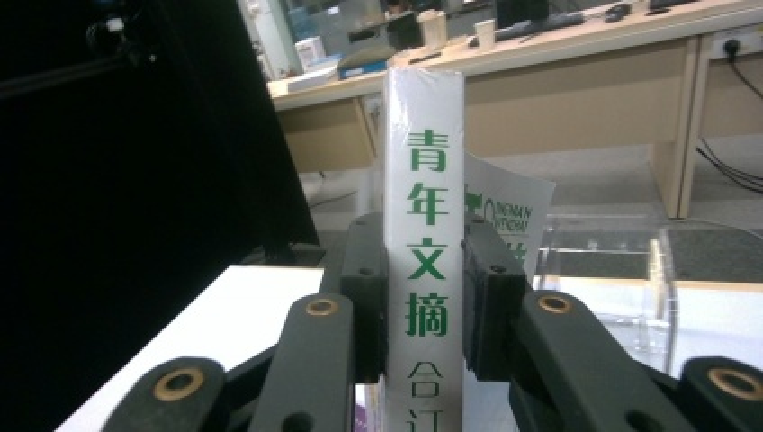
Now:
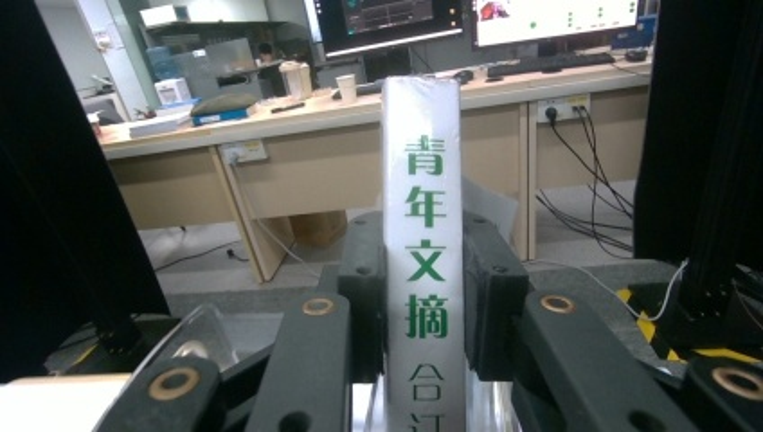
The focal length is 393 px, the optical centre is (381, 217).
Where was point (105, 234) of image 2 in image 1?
[273, 174]
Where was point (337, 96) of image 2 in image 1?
[474, 43]
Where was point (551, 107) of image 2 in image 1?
[732, 39]
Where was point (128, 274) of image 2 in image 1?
[289, 209]
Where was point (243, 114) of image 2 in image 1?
[383, 66]
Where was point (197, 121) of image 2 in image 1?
[342, 75]
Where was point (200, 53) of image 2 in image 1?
[334, 10]
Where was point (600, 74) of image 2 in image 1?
out of view
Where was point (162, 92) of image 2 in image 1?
[301, 51]
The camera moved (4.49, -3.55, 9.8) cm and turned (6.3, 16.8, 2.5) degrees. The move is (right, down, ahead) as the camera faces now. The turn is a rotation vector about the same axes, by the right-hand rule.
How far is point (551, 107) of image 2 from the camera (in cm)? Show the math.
Same point in image 1: (732, 39)
Lens distortion: small
With the camera's turn undone = (732, 39) rotated by (-6.3, -16.8, -2.5) degrees = (550, 105)
Shift in y = 105 − 107 = -2 px, too small to triangulate
Estimated depth ≈ 132.2 cm
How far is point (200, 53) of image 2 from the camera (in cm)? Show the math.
Same point in image 1: (334, 10)
Lens distortion: small
With the camera's turn undone = (334, 10) rotated by (-6.3, -16.8, -2.5) degrees = (206, 53)
Shift in x = 206 − 200 = 6 px, too small to triangulate
Estimated depth ≈ 421.6 cm
